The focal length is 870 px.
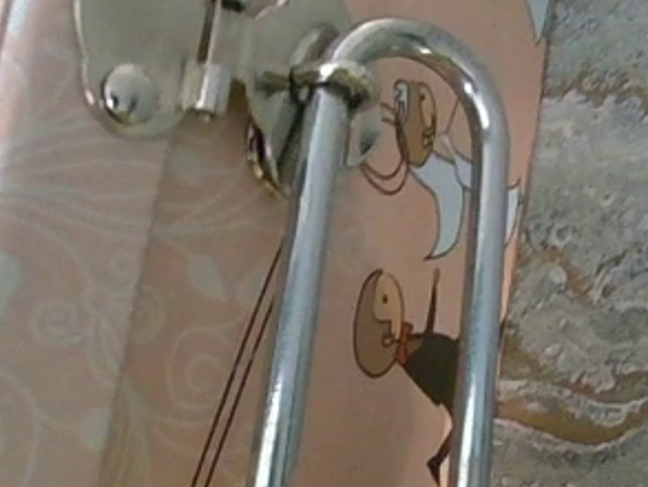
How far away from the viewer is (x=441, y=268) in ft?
0.368

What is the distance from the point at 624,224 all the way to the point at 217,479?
7.5 cm

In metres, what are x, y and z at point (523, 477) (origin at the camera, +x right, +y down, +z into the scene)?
(0.030, 0.035, 0.124)

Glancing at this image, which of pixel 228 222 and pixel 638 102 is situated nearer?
pixel 228 222

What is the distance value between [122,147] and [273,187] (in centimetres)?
1.6

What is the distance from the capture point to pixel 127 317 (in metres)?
0.071

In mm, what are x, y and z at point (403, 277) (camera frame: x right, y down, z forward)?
(10, 4, 106)

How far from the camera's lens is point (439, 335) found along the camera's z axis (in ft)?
0.364

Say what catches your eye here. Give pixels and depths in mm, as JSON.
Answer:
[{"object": "padlock", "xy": [481, 337], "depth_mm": 84}, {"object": "hasp", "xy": [178, 34], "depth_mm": 78}]

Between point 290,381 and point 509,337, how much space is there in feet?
0.210

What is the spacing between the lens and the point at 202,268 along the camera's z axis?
79 millimetres

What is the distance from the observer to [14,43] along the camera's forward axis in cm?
7.1

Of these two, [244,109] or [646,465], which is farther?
[646,465]

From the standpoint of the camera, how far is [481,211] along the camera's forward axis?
3.41 inches

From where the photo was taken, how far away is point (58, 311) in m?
0.068

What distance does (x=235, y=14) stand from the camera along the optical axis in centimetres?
8.2
